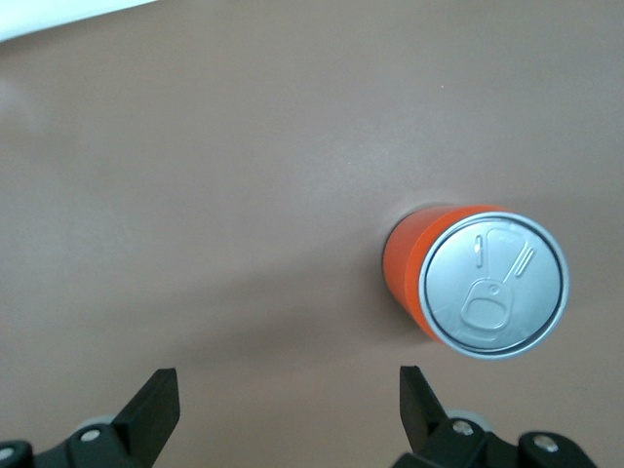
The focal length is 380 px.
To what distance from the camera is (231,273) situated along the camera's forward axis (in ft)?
2.090

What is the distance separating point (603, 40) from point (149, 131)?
739 mm

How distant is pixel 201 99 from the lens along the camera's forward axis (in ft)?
2.024

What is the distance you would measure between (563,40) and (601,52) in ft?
0.202

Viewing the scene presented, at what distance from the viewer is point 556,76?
1.948 feet

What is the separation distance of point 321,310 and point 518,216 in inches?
13.42

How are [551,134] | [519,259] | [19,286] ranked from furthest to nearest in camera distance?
[19,286] > [551,134] > [519,259]

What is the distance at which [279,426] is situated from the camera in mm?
654

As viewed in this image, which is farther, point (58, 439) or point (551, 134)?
point (58, 439)

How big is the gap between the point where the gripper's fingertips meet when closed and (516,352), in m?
0.365

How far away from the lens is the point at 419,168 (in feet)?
2.010

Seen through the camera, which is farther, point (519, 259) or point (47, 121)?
point (47, 121)

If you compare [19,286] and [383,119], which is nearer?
[383,119]

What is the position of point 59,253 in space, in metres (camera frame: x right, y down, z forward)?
(-0.439, 0.030, 0.645)

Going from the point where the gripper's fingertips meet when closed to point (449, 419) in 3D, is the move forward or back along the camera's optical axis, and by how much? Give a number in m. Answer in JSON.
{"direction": "back", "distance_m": 0.050}

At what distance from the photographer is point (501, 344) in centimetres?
42.8

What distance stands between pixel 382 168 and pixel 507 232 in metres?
0.248

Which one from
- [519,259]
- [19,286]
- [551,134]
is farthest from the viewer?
[19,286]

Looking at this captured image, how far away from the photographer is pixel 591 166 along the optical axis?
0.601 metres

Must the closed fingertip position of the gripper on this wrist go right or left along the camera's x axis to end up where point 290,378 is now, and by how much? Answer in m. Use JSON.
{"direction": "left", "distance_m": 0.031}

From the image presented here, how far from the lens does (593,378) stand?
2.054 ft

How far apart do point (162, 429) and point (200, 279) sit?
1.719 feet

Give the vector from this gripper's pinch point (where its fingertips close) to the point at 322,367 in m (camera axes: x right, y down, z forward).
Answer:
(0.024, 0.165, 0.480)

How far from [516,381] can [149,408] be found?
0.671 metres

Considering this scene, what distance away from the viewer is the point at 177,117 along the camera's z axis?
2.036 feet

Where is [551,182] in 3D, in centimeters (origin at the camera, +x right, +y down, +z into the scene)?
(38.4, -8.5, 60.6)

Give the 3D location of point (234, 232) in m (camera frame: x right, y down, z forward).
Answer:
(-0.134, -0.005, 0.631)
